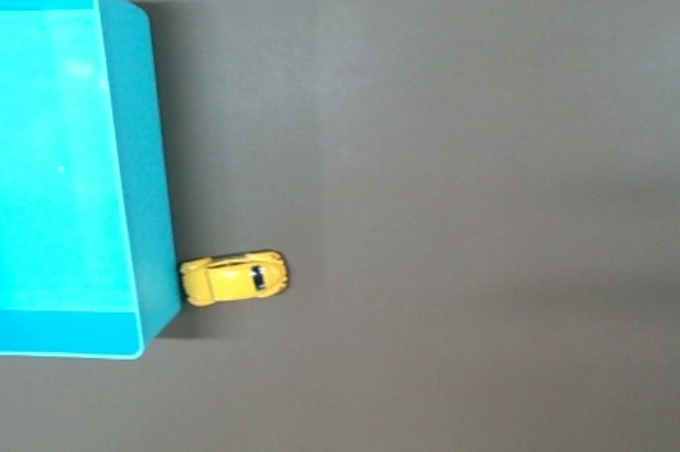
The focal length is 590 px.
How much is the width of the yellow car in metres?
0.044 m
What length does the yellow car have in metres?
0.107 m
I want to know how far the yellow car is from the camera. In metres, please.
0.582 m
